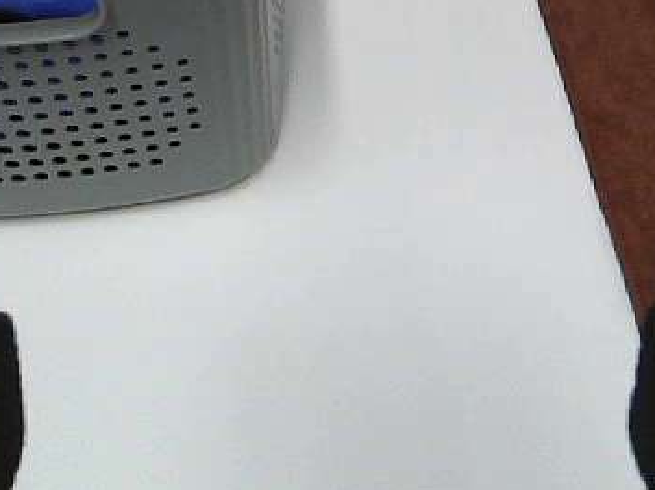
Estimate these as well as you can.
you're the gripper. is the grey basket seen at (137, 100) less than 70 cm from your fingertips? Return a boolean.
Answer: True
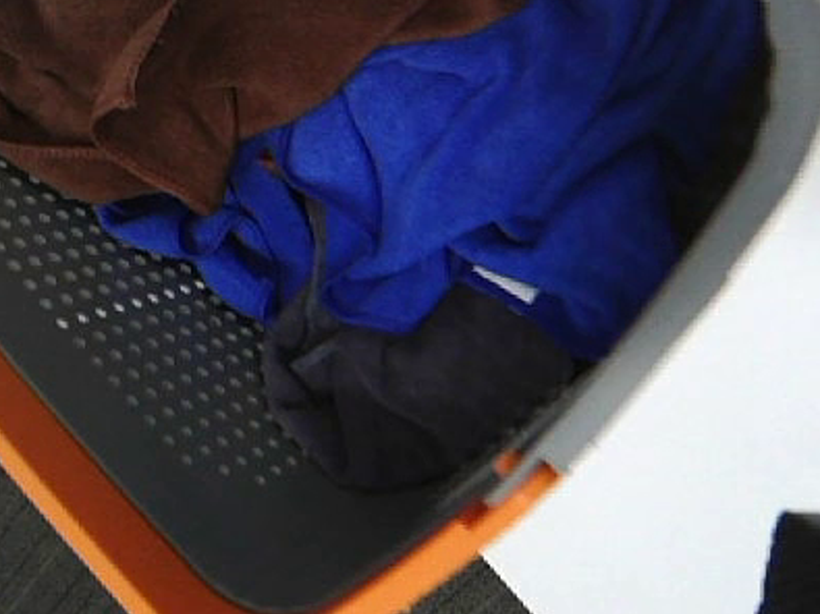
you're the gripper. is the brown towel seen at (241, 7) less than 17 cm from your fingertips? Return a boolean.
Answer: False
